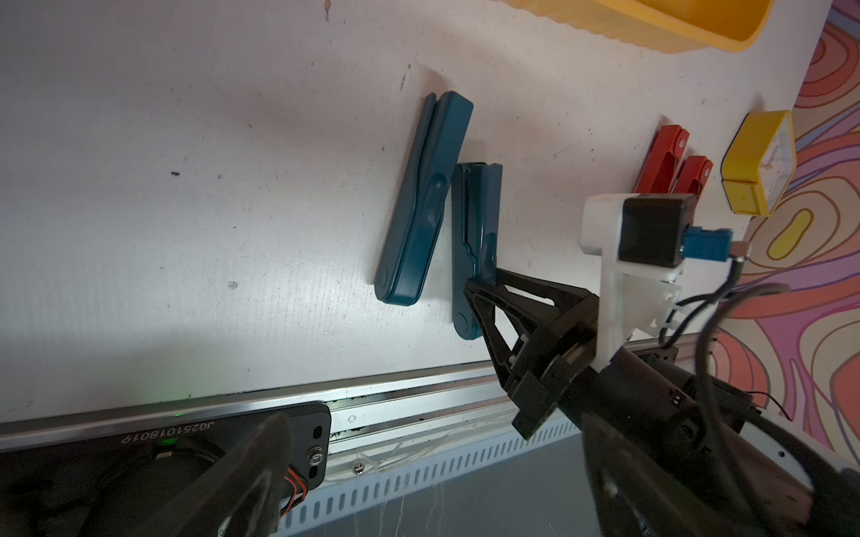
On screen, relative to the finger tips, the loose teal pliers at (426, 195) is higher.
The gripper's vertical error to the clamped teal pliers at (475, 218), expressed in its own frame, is 13 millimetres up.
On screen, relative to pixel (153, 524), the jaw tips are higher.
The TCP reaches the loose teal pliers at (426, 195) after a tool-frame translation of 3 millimetres to the left, 35 millimetres up and 136 millimetres forward.
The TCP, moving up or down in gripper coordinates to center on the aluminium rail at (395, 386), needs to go 125 millimetres down.
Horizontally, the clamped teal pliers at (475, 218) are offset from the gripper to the right.
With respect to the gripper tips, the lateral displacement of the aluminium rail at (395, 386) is 31 millimetres to the left.
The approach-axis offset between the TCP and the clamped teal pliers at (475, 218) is 157 millimetres.
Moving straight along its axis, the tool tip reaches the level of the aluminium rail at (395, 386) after 131 millimetres.
